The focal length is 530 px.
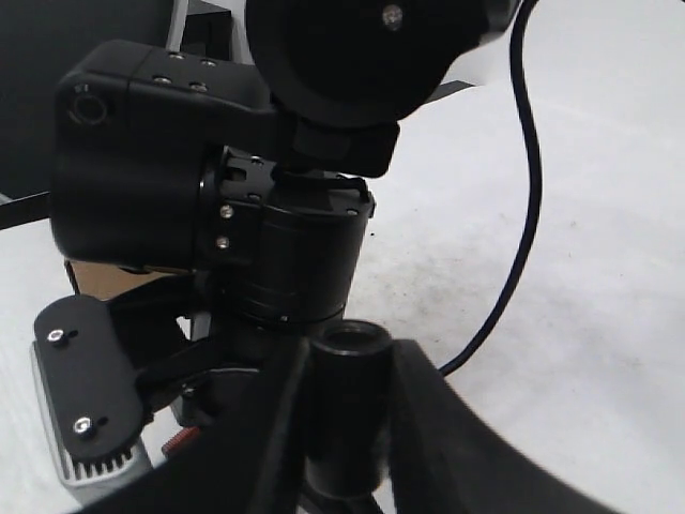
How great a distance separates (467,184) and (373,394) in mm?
521

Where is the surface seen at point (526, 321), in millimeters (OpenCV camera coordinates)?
(141, 68, 410)

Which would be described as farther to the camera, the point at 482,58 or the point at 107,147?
the point at 482,58

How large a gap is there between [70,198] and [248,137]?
62 mm

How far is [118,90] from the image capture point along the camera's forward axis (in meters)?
0.17

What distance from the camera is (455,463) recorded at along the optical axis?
70mm

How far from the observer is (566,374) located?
0.37 metres

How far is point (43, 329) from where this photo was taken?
18.6cm

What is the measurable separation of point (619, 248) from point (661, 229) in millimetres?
67

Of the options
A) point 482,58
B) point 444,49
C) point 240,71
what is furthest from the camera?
point 482,58

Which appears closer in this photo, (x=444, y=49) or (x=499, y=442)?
(x=499, y=442)

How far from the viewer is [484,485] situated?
0.213 feet

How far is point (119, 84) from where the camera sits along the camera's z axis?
16.6 centimetres

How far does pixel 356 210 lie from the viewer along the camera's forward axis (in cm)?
19.8

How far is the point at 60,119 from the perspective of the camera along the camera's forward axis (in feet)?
0.55

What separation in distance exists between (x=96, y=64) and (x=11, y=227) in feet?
1.32

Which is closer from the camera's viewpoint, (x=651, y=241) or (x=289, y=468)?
(x=289, y=468)

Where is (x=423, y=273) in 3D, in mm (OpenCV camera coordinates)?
(69, 34, 458)

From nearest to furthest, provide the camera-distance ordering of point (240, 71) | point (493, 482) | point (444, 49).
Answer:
point (493, 482) → point (444, 49) → point (240, 71)

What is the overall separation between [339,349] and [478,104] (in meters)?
0.80

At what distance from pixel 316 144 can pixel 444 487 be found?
0.426 ft

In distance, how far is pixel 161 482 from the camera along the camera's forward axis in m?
0.06

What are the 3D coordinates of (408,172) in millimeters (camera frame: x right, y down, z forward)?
(77, -73, 624)
